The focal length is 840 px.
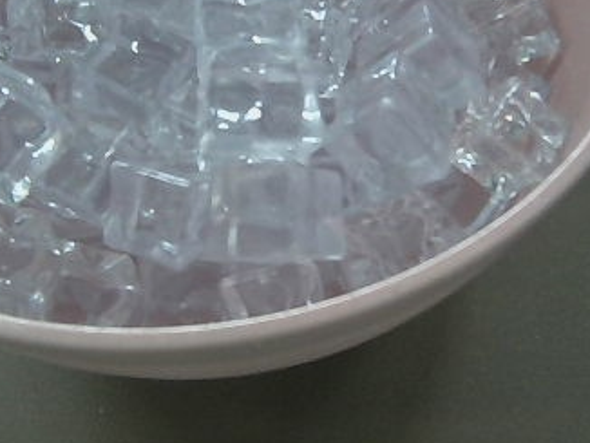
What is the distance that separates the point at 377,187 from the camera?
0.18 metres

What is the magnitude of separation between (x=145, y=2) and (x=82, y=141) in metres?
0.04

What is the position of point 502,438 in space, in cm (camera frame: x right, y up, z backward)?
(5.3, -5.5, -21.8)

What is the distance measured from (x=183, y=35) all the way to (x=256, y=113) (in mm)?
33

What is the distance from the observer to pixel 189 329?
5.23 inches

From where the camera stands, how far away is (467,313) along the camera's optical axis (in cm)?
23.4

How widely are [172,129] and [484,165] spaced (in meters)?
0.07

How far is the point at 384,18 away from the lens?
210 millimetres

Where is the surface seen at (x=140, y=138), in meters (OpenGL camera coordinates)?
(-0.035, 0.019, -0.191)

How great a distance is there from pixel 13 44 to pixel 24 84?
24mm

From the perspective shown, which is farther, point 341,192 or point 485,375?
point 485,375

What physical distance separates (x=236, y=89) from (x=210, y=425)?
8.8 cm

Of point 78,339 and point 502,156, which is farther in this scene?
point 502,156

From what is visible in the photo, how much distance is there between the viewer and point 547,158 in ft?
0.58

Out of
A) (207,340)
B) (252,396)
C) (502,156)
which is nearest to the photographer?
(207,340)

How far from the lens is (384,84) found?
0.634ft

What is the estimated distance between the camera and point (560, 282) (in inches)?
9.36

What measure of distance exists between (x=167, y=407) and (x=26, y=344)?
0.306 ft

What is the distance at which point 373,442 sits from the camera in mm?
219

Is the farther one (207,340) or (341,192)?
(341,192)

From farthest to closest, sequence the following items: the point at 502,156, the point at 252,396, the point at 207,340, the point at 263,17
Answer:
the point at 252,396 → the point at 263,17 → the point at 502,156 → the point at 207,340

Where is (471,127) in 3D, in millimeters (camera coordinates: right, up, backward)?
(40, 21, -187)

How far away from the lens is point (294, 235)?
0.566 ft
